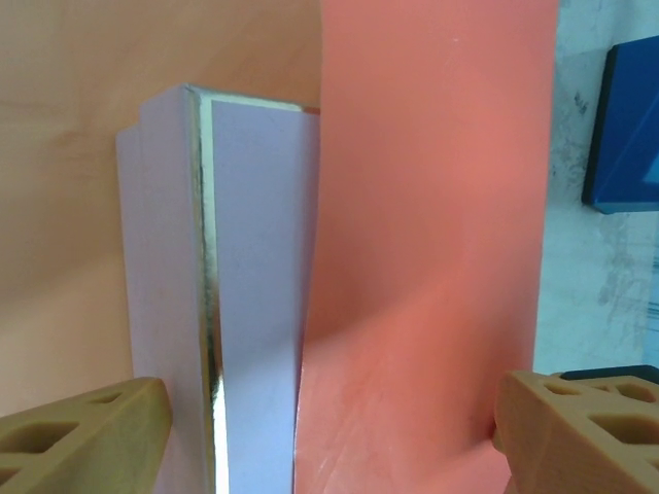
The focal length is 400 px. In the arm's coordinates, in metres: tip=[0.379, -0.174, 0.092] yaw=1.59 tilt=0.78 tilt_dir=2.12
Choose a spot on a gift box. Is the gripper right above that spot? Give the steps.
Gift box: at (256, 288)
Going straight down, the gripper lands at: (305, 378)
Gap right in the picture ≈ -0.014 m
Gap up in the picture ≈ 0.024 m
Picture right, in the arm's axes = (cos(yaw), sin(yaw)) = (cos(1.59), sin(1.59)) = (-0.019, 1.000)
Picture up, in the arm's axes = (-sin(yaw), cos(yaw)) = (-1.000, -0.019)
Move = gap right × picture right + gap up × picture up = -0.014 × (-0.019, 1.000) + 0.024 × (-1.000, -0.019) = (-0.024, -0.014) m
New position = tip + move = (0.379, -0.174) + (-0.024, -0.014) = (0.355, -0.188) m
Distance to move = √((-0.024)² + (-0.014)²) = 0.028 m
Lined up (within 0.02 m)? 0.028 ≥ 0.02, so no
